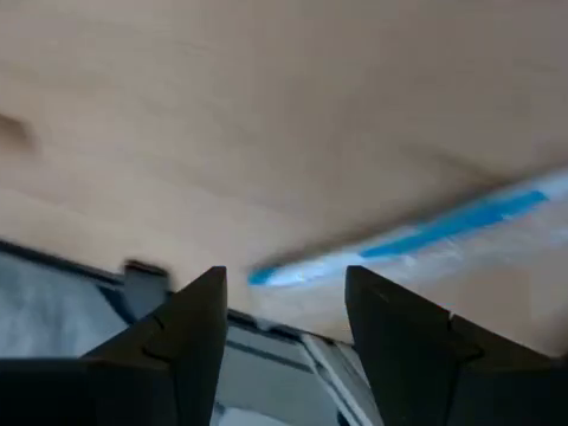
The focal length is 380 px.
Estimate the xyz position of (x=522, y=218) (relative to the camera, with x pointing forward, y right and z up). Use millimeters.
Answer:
(144, 84, -2)

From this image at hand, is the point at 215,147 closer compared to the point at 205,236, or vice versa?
the point at 215,147

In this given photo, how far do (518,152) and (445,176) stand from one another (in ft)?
0.072

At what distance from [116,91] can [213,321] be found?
0.098 metres

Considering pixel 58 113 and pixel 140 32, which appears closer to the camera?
pixel 140 32

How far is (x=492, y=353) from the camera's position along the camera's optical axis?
0.205ft

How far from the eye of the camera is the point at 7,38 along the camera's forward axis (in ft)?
0.417

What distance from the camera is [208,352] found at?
7.9cm

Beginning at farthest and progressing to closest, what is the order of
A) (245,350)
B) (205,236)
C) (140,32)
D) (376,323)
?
(245,350), (205,236), (140,32), (376,323)

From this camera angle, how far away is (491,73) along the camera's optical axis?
11.1 centimetres

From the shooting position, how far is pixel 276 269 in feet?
0.631

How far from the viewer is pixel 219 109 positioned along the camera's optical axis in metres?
0.134

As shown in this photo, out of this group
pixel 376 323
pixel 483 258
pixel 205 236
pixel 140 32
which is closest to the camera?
pixel 376 323

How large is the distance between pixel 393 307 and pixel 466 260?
0.325ft

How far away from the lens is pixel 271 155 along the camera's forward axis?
0.472 ft

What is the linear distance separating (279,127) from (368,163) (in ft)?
0.112

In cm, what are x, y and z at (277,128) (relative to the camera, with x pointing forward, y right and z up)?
(13.5, -0.3, 3.0)

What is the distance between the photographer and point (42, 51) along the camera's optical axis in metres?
0.128

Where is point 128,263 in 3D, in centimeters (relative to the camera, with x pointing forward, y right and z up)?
(21.5, -9.1, -2.9)

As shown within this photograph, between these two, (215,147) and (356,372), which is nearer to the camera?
(215,147)

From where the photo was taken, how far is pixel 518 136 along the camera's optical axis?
123mm

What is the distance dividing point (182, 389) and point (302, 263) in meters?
0.126

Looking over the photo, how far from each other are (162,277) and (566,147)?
18.9 centimetres
